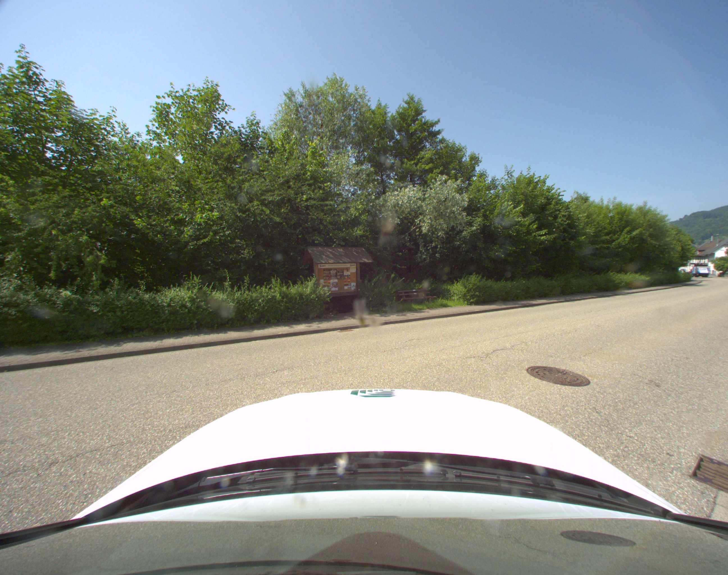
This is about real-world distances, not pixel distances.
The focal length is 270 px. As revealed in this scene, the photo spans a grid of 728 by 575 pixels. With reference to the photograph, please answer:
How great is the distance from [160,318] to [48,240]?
275cm

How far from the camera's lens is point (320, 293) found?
30.5ft

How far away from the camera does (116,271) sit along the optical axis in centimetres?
841

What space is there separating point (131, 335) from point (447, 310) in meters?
10.5

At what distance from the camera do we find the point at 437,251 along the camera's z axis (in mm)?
16932

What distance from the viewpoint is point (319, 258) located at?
10.2 metres

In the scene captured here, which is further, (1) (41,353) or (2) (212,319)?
(2) (212,319)

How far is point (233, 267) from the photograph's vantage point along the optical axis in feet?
34.7

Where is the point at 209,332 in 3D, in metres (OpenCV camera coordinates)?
(-4.38, 1.25, 7.46)

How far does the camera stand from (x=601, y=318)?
30.4ft

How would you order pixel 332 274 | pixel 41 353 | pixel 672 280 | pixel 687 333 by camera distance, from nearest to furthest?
pixel 41 353, pixel 687 333, pixel 332 274, pixel 672 280

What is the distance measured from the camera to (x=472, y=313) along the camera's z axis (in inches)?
449

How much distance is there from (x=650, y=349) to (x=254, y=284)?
11475mm

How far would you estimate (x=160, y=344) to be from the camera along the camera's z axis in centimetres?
623

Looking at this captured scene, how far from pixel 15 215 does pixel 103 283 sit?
8.60 ft

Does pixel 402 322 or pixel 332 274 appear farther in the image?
pixel 332 274

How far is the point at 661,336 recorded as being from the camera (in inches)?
268

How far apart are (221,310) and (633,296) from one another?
25.9m

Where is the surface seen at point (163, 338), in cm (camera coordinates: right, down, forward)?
(-511, 129, 678)

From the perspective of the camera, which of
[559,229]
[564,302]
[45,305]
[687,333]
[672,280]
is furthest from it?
[672,280]

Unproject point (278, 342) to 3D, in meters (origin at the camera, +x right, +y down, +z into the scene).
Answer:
(-2.17, 1.35, 6.51)

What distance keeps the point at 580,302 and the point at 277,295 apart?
1629 centimetres
